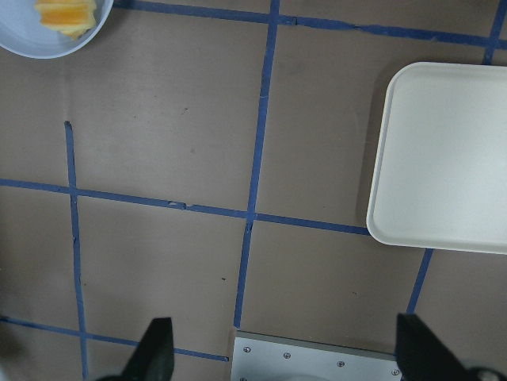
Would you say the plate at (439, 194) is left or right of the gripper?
right
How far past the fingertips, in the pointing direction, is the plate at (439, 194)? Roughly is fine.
around 0.29 metres
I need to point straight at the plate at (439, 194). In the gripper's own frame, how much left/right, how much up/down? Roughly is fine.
right: 0.21 metres, then up: 0.03 metres
